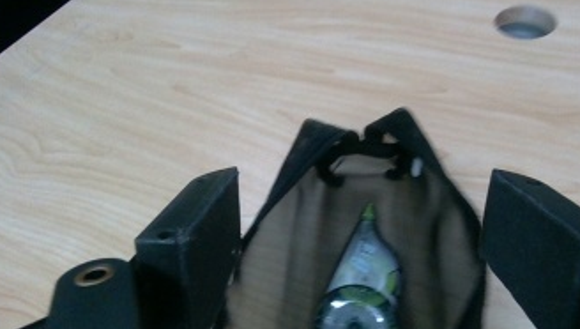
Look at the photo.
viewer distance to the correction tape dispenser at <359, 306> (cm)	19.7
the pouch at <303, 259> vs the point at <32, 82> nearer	pouch at <303, 259>
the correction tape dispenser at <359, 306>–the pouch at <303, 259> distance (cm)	5.4
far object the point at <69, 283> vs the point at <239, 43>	point at <239, 43>
